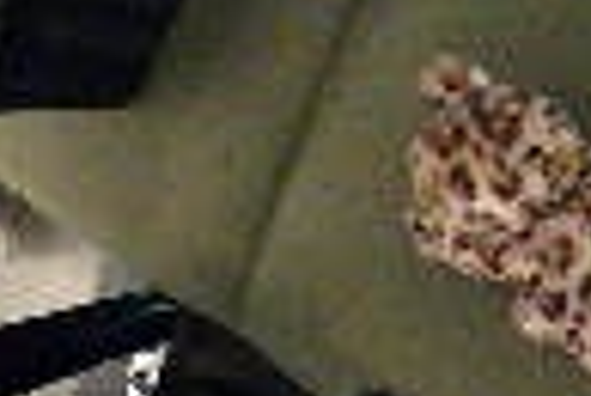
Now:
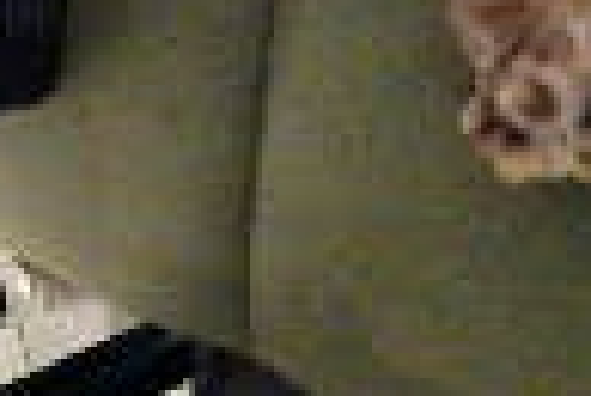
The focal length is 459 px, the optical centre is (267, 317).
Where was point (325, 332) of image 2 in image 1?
[297, 319]
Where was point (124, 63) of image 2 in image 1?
[196, 104]
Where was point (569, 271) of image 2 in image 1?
[449, 309]
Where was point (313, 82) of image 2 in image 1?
[327, 165]
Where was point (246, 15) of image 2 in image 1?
[294, 107]
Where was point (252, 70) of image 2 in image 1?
[289, 143]
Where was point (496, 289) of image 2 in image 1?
[407, 311]
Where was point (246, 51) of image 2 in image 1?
[288, 130]
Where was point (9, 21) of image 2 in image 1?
[118, 47]
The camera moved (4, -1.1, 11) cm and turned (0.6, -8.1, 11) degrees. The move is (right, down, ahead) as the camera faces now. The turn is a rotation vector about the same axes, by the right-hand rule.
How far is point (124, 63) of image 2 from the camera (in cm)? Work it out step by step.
In image 1: (196, 104)
Lens distortion: too large to triangulate
Depth ≈ 22.3 cm
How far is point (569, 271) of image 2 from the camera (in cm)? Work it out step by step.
In image 1: (449, 309)
Lens distortion: too large to triangulate
Depth ≈ 13.8 cm
